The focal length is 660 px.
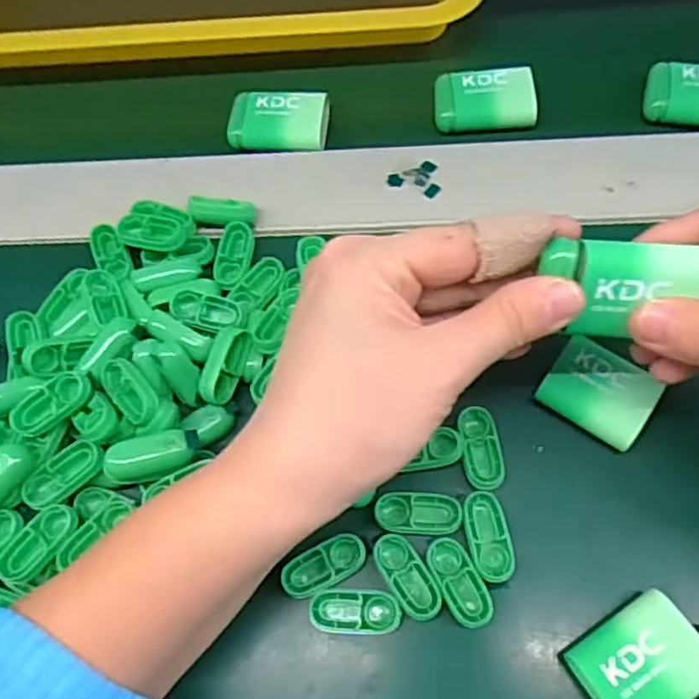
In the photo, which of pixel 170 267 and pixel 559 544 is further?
pixel 170 267

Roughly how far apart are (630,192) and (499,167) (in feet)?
0.209

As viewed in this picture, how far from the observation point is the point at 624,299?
0.214 metres

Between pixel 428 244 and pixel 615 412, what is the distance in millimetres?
116

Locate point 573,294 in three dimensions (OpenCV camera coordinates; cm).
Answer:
(7.0, -1.7, 20.8)

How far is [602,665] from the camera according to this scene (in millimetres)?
226

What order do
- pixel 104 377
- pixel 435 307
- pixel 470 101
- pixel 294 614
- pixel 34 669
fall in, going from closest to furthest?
pixel 34 669 < pixel 435 307 < pixel 294 614 < pixel 104 377 < pixel 470 101

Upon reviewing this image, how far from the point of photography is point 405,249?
205mm

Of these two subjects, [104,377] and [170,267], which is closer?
[104,377]

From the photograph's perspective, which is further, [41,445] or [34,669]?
[41,445]

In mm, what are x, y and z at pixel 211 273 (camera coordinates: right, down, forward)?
(-64, -35, 312)

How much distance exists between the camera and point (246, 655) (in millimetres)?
244

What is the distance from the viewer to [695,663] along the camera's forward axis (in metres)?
0.224

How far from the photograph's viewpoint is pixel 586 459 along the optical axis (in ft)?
0.910

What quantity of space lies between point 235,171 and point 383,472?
0.714ft

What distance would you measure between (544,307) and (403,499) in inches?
3.87

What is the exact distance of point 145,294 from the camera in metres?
0.305

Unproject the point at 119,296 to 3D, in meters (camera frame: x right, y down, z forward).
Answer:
(-0.104, -0.024, 0.300)

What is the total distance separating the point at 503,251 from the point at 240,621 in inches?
6.46

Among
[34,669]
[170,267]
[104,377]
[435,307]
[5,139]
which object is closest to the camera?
[34,669]

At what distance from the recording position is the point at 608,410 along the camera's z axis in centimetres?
26.5

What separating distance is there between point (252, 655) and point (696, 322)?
0.193 meters

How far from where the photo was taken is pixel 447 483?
271 millimetres
